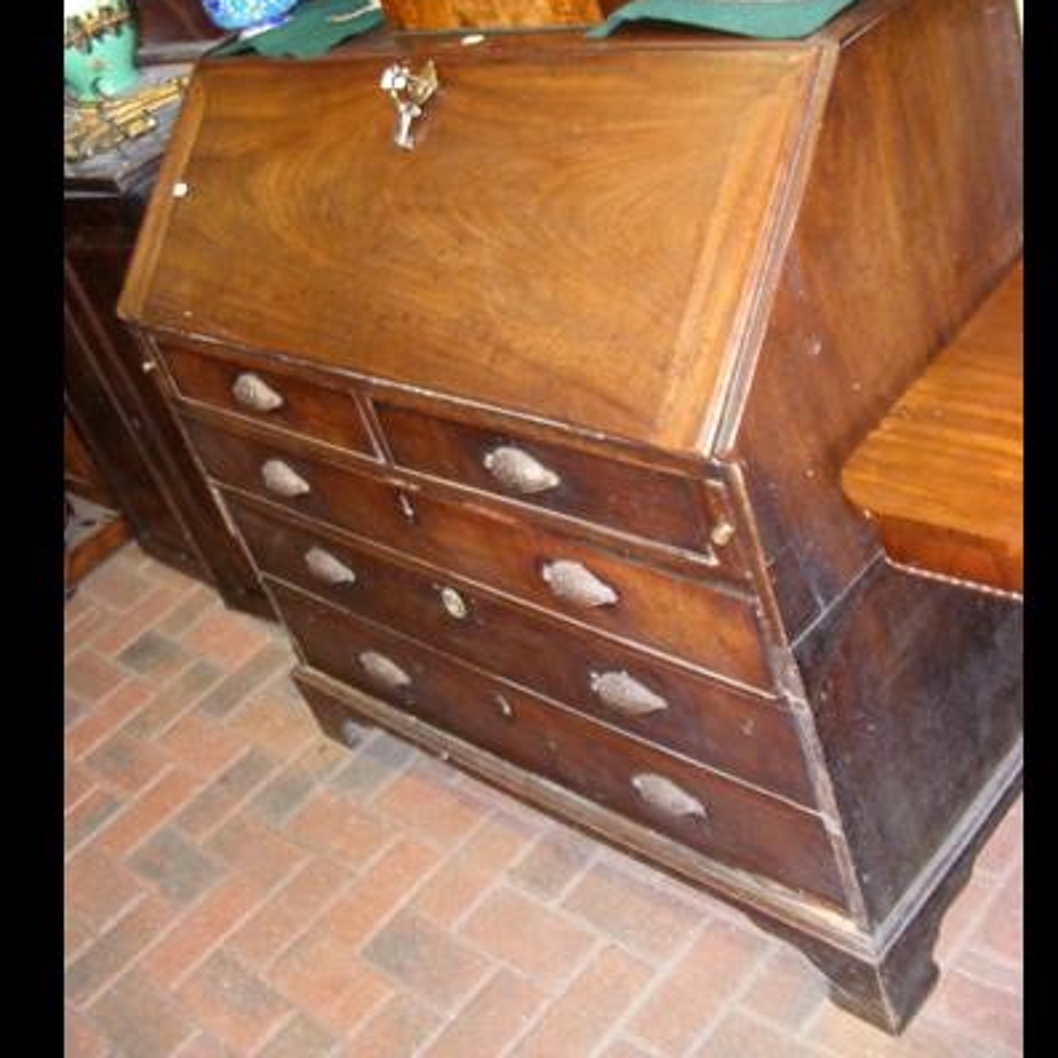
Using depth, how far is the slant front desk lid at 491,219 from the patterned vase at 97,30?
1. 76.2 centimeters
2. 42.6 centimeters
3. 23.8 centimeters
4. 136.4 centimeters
4
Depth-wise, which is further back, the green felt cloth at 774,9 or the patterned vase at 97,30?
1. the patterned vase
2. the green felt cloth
1
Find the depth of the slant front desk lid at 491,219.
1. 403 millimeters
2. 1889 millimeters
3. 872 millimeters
2
